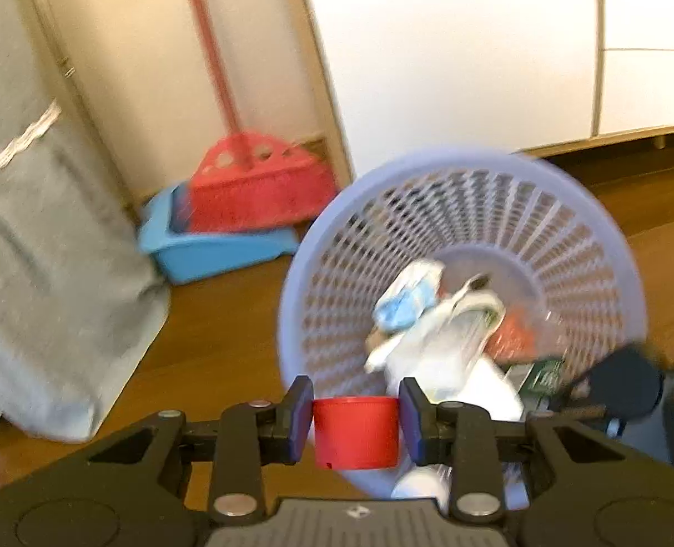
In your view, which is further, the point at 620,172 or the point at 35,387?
the point at 620,172

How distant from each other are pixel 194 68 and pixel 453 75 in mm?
424

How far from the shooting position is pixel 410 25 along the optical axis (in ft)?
1.250

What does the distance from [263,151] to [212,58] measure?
0.183 meters

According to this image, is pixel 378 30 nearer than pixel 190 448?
No

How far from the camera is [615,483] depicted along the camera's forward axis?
54 millimetres

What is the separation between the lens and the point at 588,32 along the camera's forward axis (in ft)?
1.244

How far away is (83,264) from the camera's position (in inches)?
19.14

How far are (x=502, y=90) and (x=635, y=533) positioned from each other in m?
0.500

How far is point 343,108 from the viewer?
1.437 feet

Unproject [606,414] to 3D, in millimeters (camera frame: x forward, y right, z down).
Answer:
(175, 142, 74)

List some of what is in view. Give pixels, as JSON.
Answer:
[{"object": "lilac basket", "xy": [313, 243]}, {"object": "red cap", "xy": [355, 434]}]

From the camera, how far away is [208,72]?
1.989 feet

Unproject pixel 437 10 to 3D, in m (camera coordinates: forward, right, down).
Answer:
(0.370, 0.102, -0.285)

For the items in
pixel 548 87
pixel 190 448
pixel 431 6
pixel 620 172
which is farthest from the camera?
pixel 620 172

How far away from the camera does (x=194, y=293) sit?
64.6cm

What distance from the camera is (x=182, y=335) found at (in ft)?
1.906

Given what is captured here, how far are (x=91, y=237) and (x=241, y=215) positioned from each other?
251 millimetres
